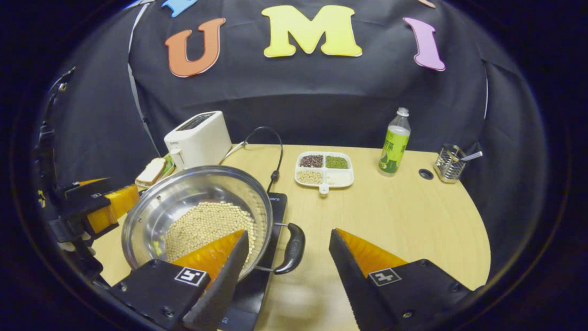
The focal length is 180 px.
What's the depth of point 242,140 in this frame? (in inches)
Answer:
27.5 in
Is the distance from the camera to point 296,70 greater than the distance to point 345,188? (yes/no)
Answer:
yes
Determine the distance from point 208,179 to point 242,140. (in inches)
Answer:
17.0 in
